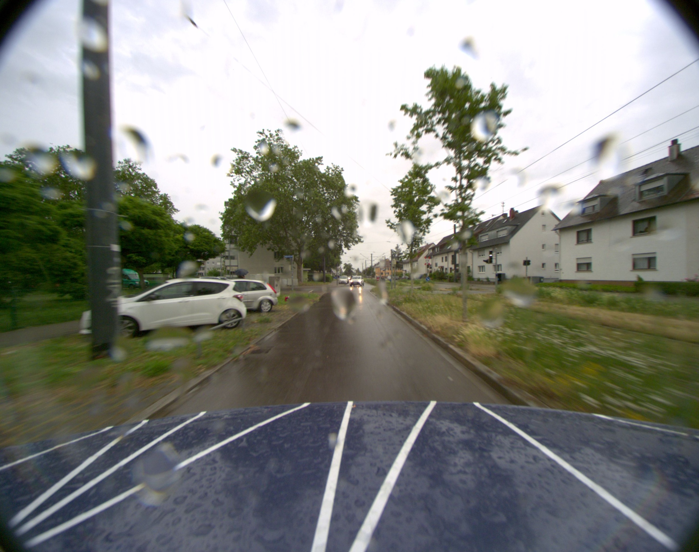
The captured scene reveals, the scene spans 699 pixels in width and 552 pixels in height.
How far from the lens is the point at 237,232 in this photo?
3617cm

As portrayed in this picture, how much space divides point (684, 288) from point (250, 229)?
36716mm

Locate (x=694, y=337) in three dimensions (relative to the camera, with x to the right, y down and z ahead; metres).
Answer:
(8.49, 1.44, 6.07)

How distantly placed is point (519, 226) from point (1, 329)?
151 ft

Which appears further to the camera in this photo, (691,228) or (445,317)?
(691,228)

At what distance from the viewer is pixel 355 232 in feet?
127

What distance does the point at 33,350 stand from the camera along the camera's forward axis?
532 centimetres

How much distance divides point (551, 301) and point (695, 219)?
530 inches

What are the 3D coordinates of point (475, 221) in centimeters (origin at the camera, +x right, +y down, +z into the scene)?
(292, -134, 574)

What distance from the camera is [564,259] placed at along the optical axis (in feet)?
86.6

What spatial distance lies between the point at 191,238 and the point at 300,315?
949cm

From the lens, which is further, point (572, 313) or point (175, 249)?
point (175, 249)

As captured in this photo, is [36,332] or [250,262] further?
[250,262]

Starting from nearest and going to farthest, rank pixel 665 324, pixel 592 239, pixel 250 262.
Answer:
pixel 665 324 < pixel 592 239 < pixel 250 262

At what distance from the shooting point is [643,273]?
63.7 ft

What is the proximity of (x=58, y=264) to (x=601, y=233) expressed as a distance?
3750 cm

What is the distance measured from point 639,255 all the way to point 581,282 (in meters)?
5.45

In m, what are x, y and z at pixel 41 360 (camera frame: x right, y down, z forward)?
(-5.79, 1.52, 4.60)

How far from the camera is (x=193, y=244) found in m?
14.9

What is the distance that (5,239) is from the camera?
6435 mm

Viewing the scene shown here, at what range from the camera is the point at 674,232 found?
57.5 feet

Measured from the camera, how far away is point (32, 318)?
25.1ft

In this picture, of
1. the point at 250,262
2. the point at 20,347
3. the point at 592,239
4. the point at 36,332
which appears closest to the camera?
the point at 20,347
